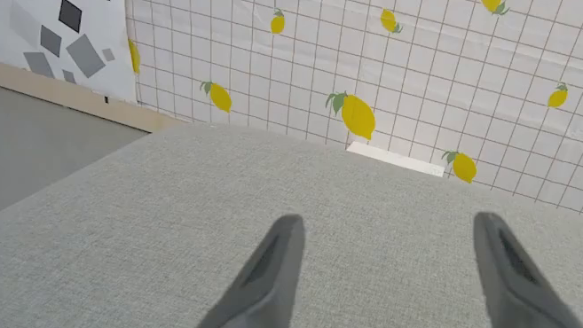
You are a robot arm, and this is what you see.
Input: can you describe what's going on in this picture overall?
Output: a gripper with two dark, blurry fingers is over a flat grey speckled surface with almost nothing on it. behind it is a white backdrop with a dark grid and yellow lemons, plus a section with grey and black diamond shapes at the upper left.
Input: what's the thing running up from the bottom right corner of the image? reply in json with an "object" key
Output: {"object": "gripper finger"}
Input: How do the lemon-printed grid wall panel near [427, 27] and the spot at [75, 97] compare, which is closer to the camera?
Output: The lemon-printed grid wall panel near [427, 27]
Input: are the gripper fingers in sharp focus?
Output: no, they look blurry compared with the rest of the scene.
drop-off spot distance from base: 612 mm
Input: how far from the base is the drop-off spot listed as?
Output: 612 mm
